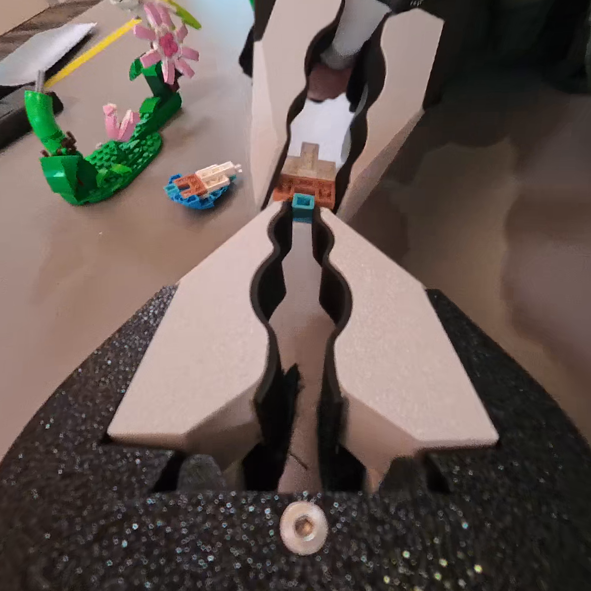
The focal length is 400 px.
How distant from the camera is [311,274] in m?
0.215

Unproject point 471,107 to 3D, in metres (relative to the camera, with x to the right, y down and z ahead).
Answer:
(0.126, -0.136, 0.268)

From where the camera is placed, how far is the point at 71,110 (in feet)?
1.330

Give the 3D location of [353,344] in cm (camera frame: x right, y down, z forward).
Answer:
(1.2, 0.9, 8.2)

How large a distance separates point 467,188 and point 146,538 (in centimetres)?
23.0

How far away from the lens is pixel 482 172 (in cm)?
22.9

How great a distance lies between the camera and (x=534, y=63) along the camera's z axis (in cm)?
27.8

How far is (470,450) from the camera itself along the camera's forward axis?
0.066 m

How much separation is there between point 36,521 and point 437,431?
5.9 cm

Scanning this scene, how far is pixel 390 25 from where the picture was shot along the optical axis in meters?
0.152

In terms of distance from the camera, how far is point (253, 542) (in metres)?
0.052

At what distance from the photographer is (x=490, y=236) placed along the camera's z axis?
7.99 inches

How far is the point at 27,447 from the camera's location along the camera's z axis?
0.216 feet

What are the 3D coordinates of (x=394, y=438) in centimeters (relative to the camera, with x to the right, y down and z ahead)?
(1.6, 2.2, 6.8)
